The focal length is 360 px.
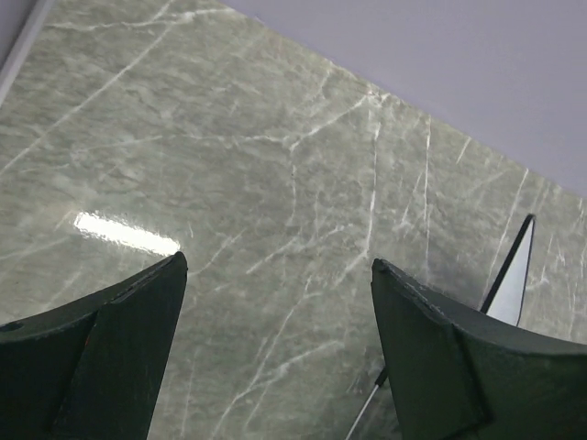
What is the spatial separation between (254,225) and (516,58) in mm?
398

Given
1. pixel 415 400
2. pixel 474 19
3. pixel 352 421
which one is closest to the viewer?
pixel 415 400

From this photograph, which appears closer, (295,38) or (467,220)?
(295,38)

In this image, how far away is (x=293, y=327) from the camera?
0.469 metres

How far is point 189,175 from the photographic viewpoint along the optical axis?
0.445m

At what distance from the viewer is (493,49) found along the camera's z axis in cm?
45.0

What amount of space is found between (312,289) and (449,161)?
13.03 inches

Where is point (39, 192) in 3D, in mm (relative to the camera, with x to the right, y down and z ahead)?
(-274, -32, 385)

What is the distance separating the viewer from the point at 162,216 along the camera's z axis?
0.428 meters

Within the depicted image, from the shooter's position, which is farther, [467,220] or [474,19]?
[467,220]

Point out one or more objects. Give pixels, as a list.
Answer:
- whiteboard (515, 276)

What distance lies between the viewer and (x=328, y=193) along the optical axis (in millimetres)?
513

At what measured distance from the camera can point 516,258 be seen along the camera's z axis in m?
0.363

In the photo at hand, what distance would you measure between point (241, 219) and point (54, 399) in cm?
39.6

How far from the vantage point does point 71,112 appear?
0.406 m

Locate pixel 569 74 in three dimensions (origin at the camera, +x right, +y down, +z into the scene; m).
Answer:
(0.355, -0.189, 0.455)

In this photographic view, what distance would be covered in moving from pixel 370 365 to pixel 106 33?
1.802 feet

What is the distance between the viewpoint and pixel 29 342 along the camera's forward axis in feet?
0.199
